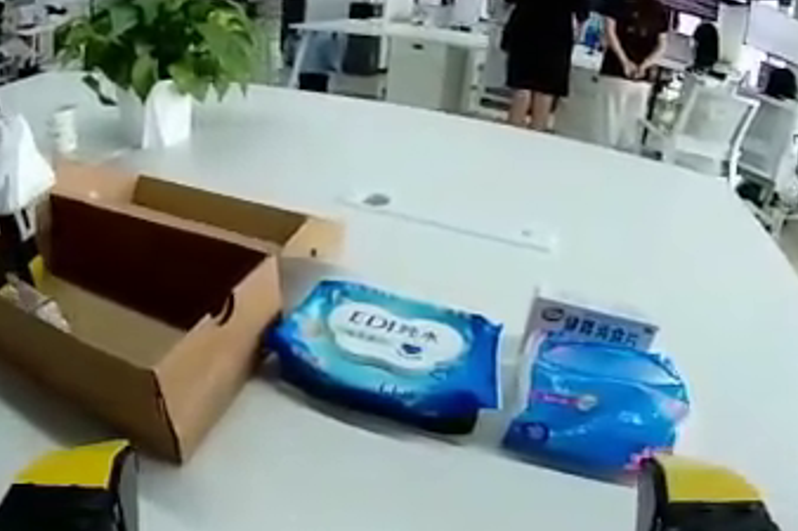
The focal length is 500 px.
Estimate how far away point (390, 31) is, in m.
3.339
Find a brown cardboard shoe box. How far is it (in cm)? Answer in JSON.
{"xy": [161, 270], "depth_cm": 43.0}
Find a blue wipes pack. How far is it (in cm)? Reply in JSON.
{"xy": [364, 348], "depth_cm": 37.6}
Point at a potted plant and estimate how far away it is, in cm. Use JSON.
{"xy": [157, 50], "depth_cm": 74.1}
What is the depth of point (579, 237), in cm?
66.7
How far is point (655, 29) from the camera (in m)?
2.480
